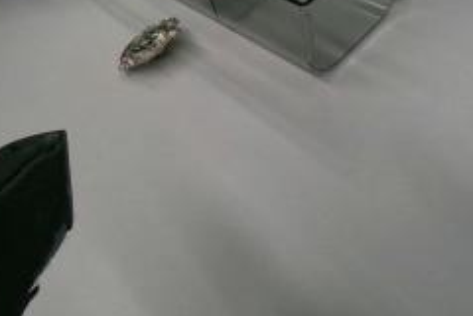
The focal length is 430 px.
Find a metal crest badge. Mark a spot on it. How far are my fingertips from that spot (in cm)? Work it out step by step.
Where the fingertips would meet: pixel (263, 137), depth ≈ 11.2 cm
Metal crest badge: pixel (144, 48), depth ≈ 21.0 cm
Ahead = object depth - fingertip depth = 21.0 - 11.2 = 9.8 cm
Right of the fingertips ≈ -5.0 cm
Down from the fingertips ≈ -3.8 cm
Straight-line distance = √(ahead² + right² + down²) = √(9.8² + (-5.0)² + (-3.8)²) = 11.6 cm
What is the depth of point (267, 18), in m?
0.178
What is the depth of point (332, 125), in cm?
17.4
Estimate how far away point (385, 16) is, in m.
0.202
